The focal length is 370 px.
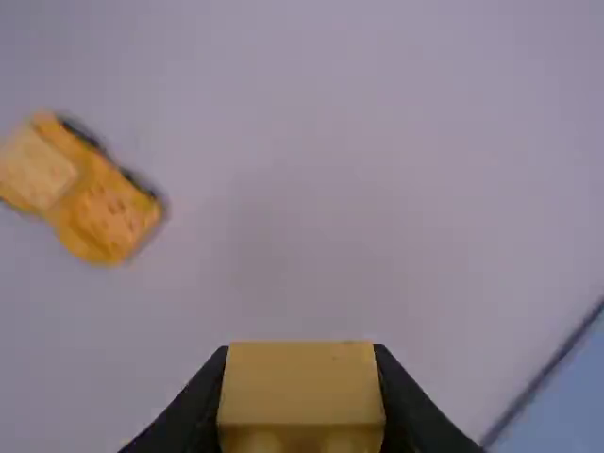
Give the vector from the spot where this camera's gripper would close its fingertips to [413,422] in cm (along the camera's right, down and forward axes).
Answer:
(1.7, -0.5, -3.7)

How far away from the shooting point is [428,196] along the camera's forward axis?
0.295 metres

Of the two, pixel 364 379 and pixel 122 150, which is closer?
pixel 364 379

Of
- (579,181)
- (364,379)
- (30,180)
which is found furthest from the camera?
(579,181)

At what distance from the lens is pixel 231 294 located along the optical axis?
0.904 feet

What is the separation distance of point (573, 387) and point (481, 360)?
3.64 inches

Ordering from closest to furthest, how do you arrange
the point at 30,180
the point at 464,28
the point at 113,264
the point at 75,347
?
the point at 30,180
the point at 113,264
the point at 75,347
the point at 464,28

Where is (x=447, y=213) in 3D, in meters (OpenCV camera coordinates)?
(0.117, -0.014, 0.299)

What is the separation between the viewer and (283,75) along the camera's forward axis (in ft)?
0.890

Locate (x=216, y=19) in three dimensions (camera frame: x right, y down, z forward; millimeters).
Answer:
(-62, -151, 262)

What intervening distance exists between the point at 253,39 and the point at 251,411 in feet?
0.863

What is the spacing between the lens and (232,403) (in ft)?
0.234

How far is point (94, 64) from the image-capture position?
25.1 centimetres

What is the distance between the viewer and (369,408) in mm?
71

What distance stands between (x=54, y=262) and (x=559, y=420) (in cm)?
43.0

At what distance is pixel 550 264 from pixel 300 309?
0.220m

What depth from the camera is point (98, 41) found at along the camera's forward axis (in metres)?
0.250

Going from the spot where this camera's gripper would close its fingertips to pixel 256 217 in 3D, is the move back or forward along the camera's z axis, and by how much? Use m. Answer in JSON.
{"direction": "forward", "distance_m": 0.180}

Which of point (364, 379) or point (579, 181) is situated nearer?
point (364, 379)

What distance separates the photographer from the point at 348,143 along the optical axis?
282 mm

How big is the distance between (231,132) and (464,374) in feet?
0.892

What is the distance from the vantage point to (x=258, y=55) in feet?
0.878

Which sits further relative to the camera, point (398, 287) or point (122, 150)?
point (398, 287)

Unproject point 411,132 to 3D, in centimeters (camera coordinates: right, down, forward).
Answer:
(8.4, -7.7, 28.9)

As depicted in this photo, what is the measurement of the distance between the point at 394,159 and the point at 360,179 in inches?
1.24

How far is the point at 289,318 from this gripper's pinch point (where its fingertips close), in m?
0.192

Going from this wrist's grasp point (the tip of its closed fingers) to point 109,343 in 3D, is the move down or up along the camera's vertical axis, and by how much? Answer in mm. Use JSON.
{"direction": "down", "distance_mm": 47}
